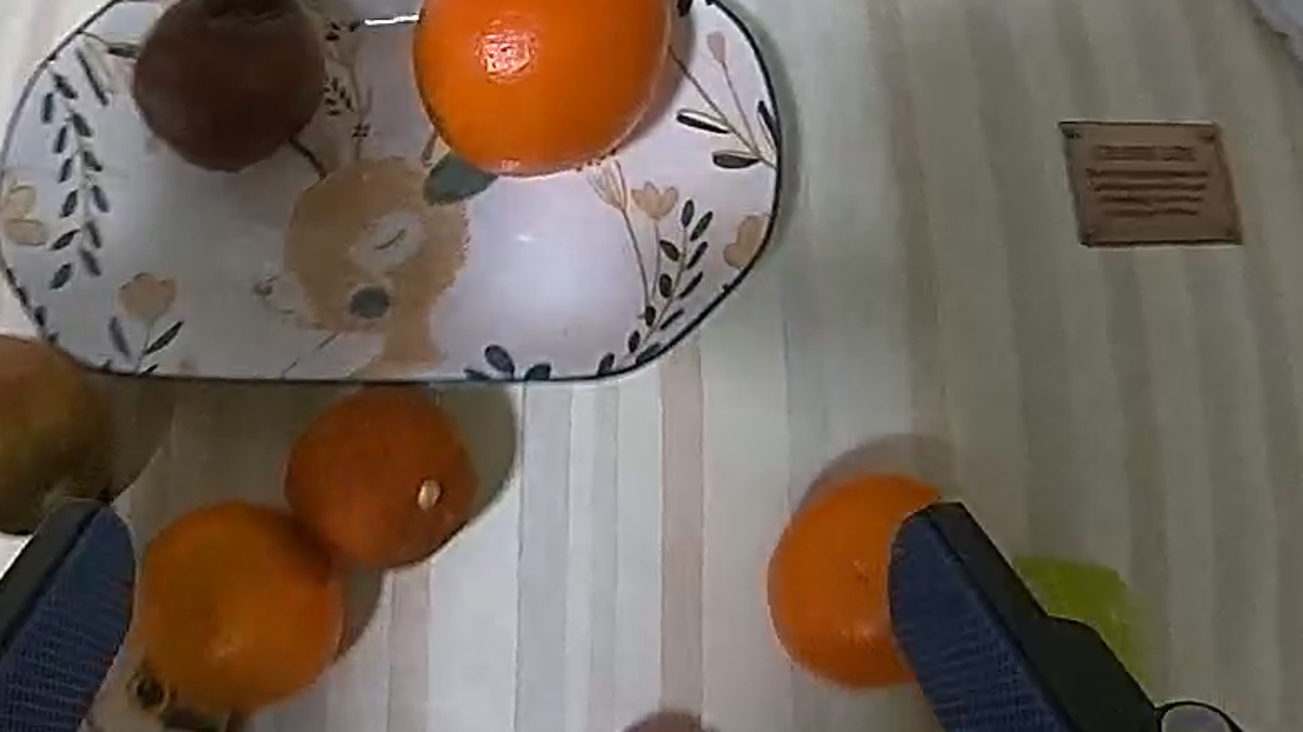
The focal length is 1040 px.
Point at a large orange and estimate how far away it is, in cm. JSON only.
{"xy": [541, 42], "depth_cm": 29.1}
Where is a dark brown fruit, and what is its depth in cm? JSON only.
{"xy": [232, 67], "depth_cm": 31.5}
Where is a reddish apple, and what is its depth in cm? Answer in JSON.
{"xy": [10, 434], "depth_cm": 28.8}
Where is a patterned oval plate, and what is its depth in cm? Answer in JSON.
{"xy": [599, 267], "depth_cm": 33.6}
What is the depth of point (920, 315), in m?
0.33
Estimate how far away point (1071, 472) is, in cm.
30.0
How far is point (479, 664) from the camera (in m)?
0.30
